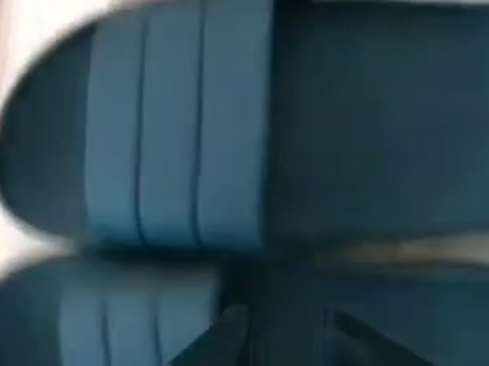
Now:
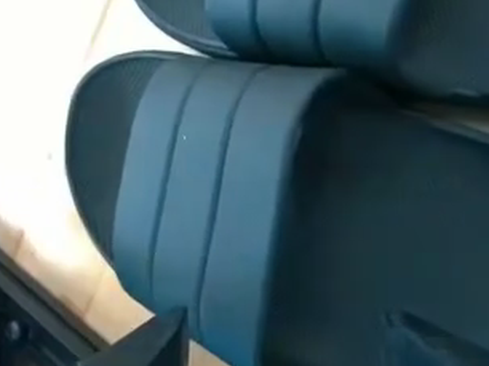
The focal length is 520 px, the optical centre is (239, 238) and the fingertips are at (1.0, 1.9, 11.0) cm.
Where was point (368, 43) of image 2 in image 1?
[243, 236]
